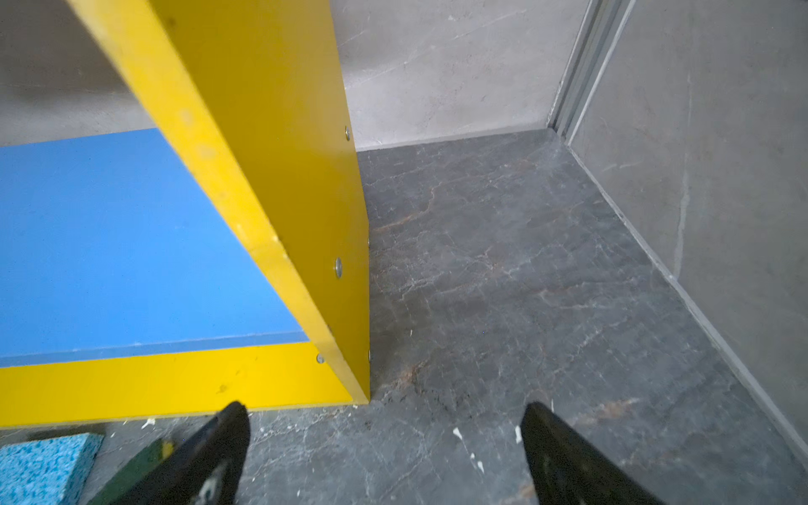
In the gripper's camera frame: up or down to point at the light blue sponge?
Judging by the wrist camera, the tool tip reaches alignment with the light blue sponge by moving down.

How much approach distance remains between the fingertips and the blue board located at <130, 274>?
Counting only the direction the gripper points, the blue board located at <130, 274> is ahead of the jaw tips by 7.8 cm.

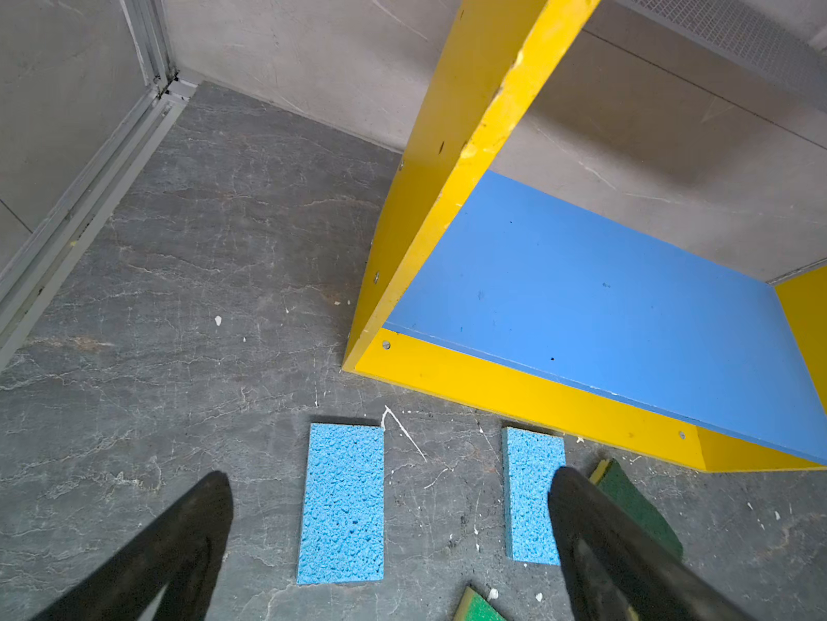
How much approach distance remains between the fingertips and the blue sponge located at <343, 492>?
Counting only the direction the gripper points, the blue sponge located at <343, 492> is ahead of the jaw tips by 15.5 cm.

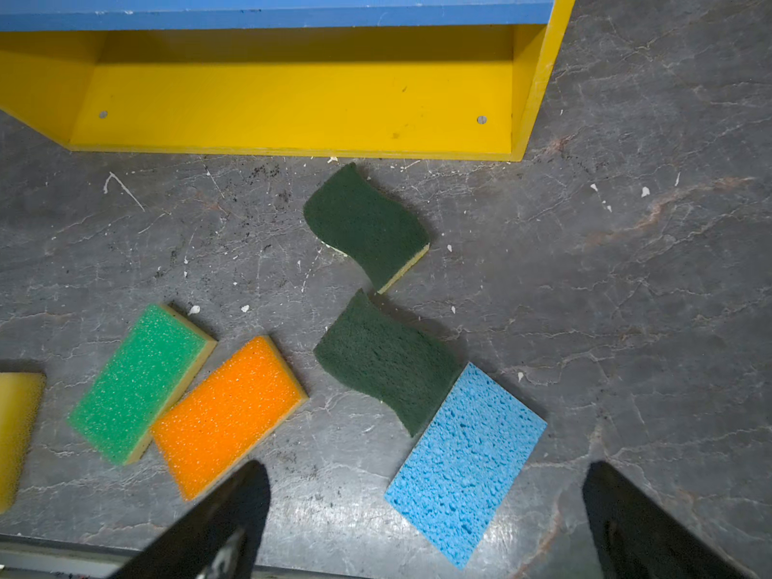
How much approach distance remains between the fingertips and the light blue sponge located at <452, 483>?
Counting only the direction the gripper points, the light blue sponge located at <452, 483> is ahead of the jaw tips by 10.0 cm.

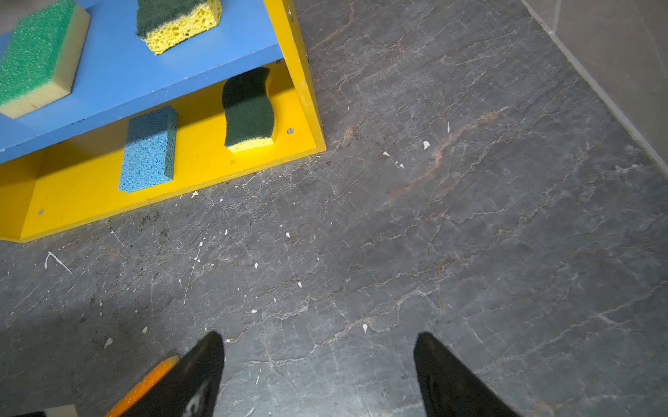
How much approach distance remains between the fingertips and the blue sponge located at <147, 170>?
Counting only the direction the gripper points, the blue sponge located at <147, 170> is ahead of the jaw tips by 26.0 cm.

